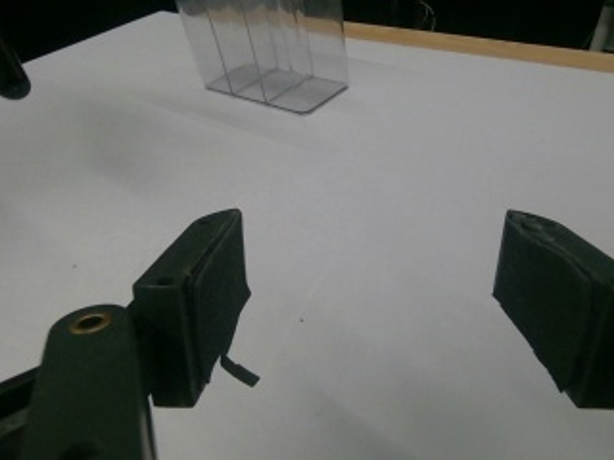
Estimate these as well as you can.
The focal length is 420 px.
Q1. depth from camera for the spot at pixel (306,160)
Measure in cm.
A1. 27.2 cm.

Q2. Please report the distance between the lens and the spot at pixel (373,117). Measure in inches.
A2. 11.8 in.

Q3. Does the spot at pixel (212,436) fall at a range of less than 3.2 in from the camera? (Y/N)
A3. N.

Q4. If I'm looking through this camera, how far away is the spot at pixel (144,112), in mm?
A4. 365 mm.

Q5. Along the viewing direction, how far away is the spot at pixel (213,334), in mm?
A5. 81 mm.

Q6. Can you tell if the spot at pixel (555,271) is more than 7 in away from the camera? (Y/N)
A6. N.

